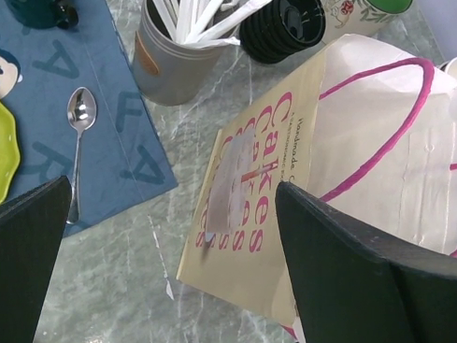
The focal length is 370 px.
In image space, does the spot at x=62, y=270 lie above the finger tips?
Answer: No.
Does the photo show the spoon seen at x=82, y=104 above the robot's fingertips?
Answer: Yes.
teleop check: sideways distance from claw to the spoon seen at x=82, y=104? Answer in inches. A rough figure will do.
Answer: For the spoon seen at x=82, y=104: 5 inches to the left.
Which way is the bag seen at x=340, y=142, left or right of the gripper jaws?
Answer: Hmm, right.
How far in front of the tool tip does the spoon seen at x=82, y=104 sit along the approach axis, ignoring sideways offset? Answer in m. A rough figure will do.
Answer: Close to 0.25 metres.
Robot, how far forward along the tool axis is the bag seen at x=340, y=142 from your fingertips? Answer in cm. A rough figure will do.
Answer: Something like 19 centimetres.
